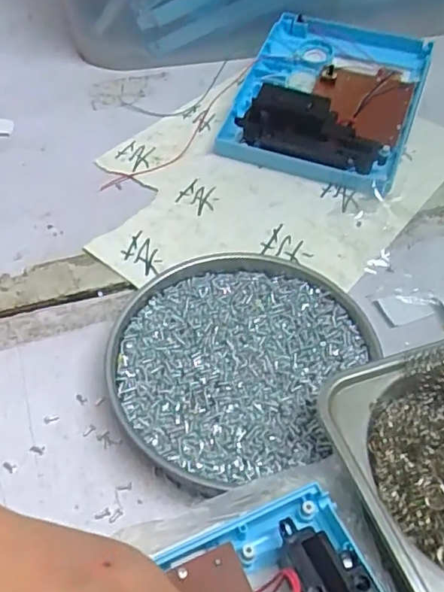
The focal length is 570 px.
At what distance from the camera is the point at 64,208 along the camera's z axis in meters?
0.391

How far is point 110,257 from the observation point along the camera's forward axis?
35.8 centimetres

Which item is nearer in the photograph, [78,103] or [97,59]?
[78,103]

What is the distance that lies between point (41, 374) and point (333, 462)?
0.528 feet

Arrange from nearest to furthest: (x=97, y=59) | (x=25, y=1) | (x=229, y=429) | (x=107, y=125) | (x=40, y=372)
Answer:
(x=229, y=429) < (x=40, y=372) < (x=107, y=125) < (x=97, y=59) < (x=25, y=1)

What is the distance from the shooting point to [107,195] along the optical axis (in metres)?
0.400

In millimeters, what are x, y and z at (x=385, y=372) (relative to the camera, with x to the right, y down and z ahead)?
(76, 35, 269)

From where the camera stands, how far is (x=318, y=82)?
45.1 cm

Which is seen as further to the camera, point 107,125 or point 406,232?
point 107,125

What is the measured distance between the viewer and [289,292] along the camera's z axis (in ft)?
1.090

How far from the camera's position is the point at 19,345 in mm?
323

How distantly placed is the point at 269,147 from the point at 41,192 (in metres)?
0.167

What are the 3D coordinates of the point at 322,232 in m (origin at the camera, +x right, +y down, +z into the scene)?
(0.066, -0.042, 0.378)

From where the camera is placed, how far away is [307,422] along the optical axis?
11.07 inches

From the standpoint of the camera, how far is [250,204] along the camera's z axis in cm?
39.2

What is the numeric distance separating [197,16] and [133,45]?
0.064 meters

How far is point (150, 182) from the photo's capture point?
41.3 centimetres

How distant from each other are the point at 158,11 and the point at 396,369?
382 mm

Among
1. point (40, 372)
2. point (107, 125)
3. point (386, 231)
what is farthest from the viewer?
point (107, 125)

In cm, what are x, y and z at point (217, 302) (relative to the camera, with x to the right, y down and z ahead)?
(-0.3, 0.3, 33.3)

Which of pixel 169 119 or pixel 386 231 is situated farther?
pixel 169 119

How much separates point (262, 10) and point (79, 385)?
0.407 metres

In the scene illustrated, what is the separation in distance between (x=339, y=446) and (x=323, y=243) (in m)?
0.161
